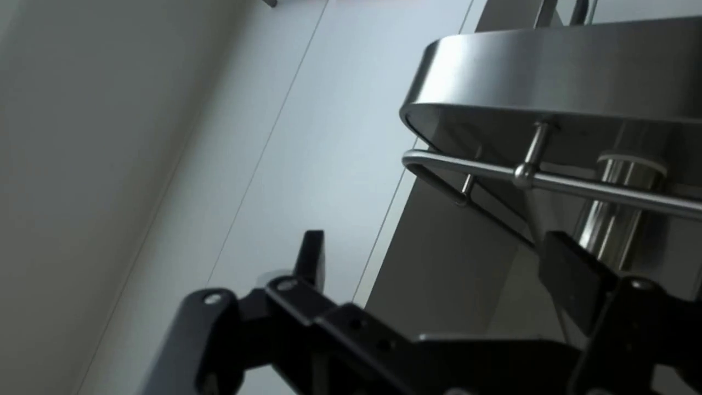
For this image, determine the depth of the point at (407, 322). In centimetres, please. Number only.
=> 46.7
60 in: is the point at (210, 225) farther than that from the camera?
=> No
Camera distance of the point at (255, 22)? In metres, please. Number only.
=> 0.819
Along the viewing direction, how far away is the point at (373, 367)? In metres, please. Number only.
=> 0.079
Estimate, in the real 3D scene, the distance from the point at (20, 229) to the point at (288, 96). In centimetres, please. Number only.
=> 58.6
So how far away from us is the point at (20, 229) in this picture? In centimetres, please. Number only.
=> 76.6
